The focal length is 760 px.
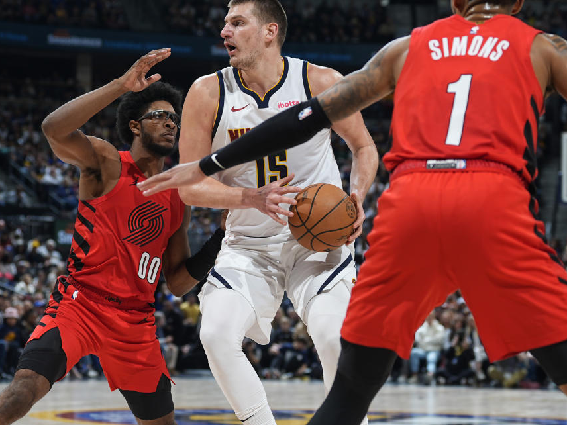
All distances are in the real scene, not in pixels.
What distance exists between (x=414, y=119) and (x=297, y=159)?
1.57m

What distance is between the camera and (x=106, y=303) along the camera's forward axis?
14.7 ft

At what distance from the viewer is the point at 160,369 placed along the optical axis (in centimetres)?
450

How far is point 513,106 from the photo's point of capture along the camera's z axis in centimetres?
268

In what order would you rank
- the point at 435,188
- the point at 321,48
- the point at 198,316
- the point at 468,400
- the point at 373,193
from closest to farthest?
the point at 435,188 → the point at 468,400 → the point at 198,316 → the point at 373,193 → the point at 321,48

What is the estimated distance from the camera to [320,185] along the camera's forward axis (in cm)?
388

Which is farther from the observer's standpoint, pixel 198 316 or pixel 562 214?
pixel 562 214

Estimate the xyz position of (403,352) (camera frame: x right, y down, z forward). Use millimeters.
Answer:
(434, 506, 2755)

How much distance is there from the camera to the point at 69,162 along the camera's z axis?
14.7ft

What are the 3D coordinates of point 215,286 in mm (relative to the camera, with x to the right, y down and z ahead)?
(-367, 402, 4100)

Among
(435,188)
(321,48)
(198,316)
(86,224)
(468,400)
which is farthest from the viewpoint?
(321,48)

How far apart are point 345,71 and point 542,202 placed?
414 inches

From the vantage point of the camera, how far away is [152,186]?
3.27 m

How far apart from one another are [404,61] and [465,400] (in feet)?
31.1

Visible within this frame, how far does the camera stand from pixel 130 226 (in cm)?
458

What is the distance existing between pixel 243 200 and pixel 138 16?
28.2 m

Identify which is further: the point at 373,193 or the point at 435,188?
the point at 373,193

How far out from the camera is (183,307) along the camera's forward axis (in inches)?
664

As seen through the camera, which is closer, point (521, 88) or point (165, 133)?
point (521, 88)

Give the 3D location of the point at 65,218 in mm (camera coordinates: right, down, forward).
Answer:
(-5648, 163, 19586)

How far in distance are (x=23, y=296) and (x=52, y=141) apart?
457 inches

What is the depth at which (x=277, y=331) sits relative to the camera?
55.5 ft

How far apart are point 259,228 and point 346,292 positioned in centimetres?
62
